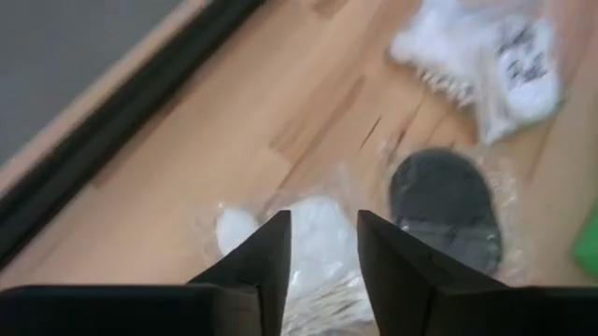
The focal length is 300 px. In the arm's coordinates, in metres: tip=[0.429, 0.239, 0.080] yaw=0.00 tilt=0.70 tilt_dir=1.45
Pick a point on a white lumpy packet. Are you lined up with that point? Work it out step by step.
White lumpy packet: at (313, 232)
Where the gripper would land, going straight down: (309, 242)
Error right in the image ≈ 0.002 m
Error up in the image ≈ 0.006 m
Image right, in the arm's axes = (cos(yaw), sin(yaw)) = (cos(0.00), sin(0.00)) = (1.000, 0.000)
Image up, in the arm's axes = (-sin(yaw), cos(yaw)) = (0.000, 1.000)
Move = error right * image right + error up * image up = 0.002 * (1.000, 0.000) + 0.006 * (0.000, 1.000) = (0.002, 0.006) m
Target = tip + move = (0.429, 0.239) + (0.002, 0.006) = (0.431, 0.245) m
Length of the move = sqrt(0.002^2 + 0.006^2) = 0.006 m
Lined up (within 0.02 m)? 0.006 < 0.02, so yes
